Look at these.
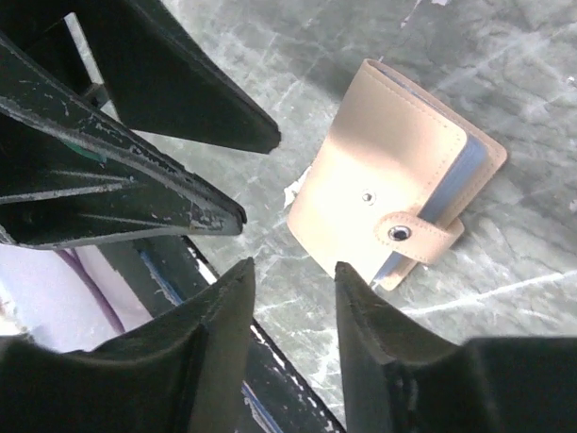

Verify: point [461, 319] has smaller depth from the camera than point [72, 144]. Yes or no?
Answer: No.
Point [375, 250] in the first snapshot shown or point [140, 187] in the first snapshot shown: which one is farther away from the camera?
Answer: Point [375, 250] in the first snapshot shown.
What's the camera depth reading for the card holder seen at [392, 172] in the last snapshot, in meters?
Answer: Roughly 0.188 m.
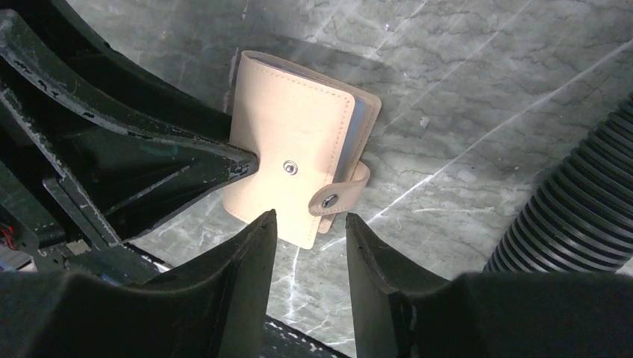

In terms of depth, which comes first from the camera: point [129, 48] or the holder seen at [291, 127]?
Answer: The holder seen at [291, 127].
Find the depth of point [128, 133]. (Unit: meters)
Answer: Roughly 0.128 m.
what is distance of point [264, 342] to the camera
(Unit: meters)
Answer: Roughly 0.321 m.
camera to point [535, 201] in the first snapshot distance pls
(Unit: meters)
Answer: Roughly 0.182 m.
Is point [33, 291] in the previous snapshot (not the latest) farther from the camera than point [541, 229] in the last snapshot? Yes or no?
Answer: Yes.
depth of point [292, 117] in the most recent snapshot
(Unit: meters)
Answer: Roughly 0.169 m.
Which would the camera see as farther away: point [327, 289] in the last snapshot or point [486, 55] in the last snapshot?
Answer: Point [327, 289] in the last snapshot.
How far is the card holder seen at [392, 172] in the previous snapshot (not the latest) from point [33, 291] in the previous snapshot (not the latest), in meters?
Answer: Roughly 0.677 m.
